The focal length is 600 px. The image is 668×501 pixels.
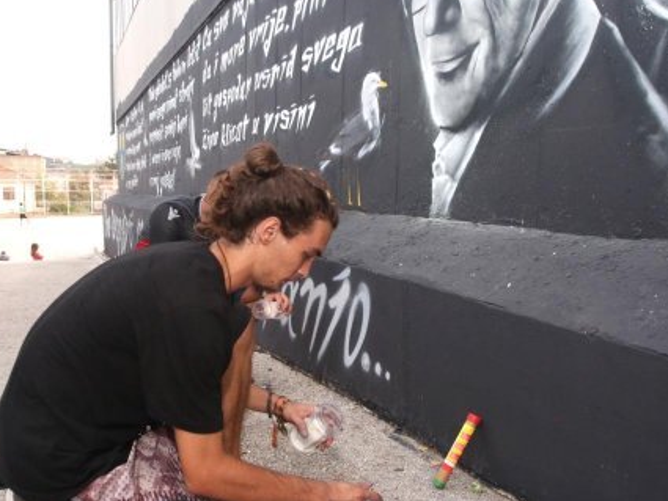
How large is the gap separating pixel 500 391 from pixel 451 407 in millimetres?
330

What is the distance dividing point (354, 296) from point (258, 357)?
1.51 m

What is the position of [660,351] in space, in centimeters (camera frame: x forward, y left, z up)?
(163, -87, -26)

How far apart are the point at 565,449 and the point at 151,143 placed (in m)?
9.96

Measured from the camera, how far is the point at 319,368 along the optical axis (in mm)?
3659

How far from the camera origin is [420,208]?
303 centimetres

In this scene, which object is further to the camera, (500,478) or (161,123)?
(161,123)

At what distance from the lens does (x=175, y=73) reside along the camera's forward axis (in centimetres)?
879

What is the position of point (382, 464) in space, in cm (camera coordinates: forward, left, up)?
(255, -20, -88)

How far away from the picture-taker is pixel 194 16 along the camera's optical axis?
764 centimetres

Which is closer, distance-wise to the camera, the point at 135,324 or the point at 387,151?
the point at 135,324

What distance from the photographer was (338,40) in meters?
3.69

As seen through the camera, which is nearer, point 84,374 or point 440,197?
point 84,374

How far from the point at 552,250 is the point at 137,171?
11378 millimetres

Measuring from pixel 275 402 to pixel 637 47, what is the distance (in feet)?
5.62

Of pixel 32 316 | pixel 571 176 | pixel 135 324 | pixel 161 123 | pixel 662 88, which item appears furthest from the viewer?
pixel 161 123

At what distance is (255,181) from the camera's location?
1597mm

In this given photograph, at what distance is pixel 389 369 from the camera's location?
294 centimetres

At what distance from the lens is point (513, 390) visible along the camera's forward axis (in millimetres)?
2151

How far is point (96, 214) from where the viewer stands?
63.8m

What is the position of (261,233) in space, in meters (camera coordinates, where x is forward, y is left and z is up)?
(1.59, 0.19, 0.05)

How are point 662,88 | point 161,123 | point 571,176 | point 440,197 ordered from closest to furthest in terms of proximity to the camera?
point 662,88, point 571,176, point 440,197, point 161,123

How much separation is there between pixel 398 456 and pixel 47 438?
4.90ft
